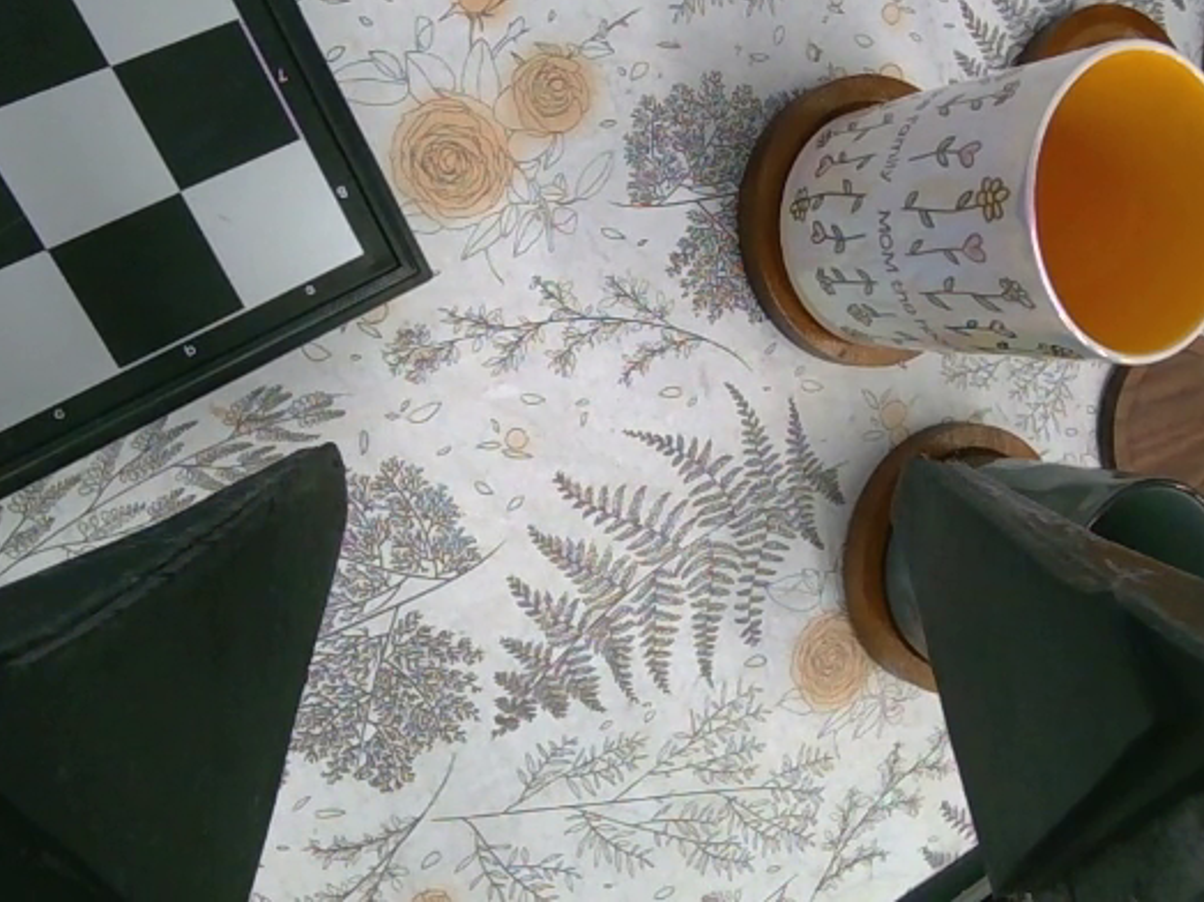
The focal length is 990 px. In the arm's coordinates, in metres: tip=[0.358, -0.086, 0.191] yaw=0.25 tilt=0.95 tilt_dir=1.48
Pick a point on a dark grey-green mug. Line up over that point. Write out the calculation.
Dark grey-green mug: pixel (1145, 511)
Going straight down, the gripper lands at: (392, 417)
Gap right in the picture ≈ 0.230 m
Gap up in the picture ≈ -0.031 m
Picture right, in the arm's axes = (cos(yaw), sin(yaw)) = (cos(0.25), sin(0.25)) = (0.969, 0.247)
Picture up, in the arm's axes = (-sin(yaw), cos(yaw)) = (-0.247, 0.969)
Move = gap right * picture right + gap up * picture up = 0.230 * (0.969, 0.247) + (-0.031) * (-0.247, 0.969) = (0.231, 0.027) m
Goal = tip + move = (0.358, -0.086) + (0.231, 0.027) = (0.589, -0.059) m
Length of the move = sqrt(0.231^2 + 0.027^2) = 0.233 m
Already lined up (within 0.02 m)? 0.233 >= 0.02, so no
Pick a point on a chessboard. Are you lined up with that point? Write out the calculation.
Chessboard: pixel (26, 205)
Going straight down, the gripper lands at: (392, 417)
Gap right in the picture ≈ -0.097 m
Gap up in the picture ≈ 0.057 m
Picture right, in the arm's axes = (cos(yaw), sin(yaw)) = (cos(0.25), sin(0.25)) = (0.969, 0.247)
Picture up, in the arm's axes = (-sin(yaw), cos(yaw)) = (-0.247, 0.969)
Move = gap right * picture right + gap up * picture up = -0.097 * (0.969, 0.247) + 0.057 * (-0.247, 0.969) = (-0.108, 0.031) m
Goal = tip + move = (0.358, -0.086) + (-0.108, 0.031) = (0.250, -0.055) m
Length of the move = sqrt((-0.108)^2 + 0.031^2) = 0.112 m
Lined up (within 0.02 m)? 0.112 >= 0.02, so no
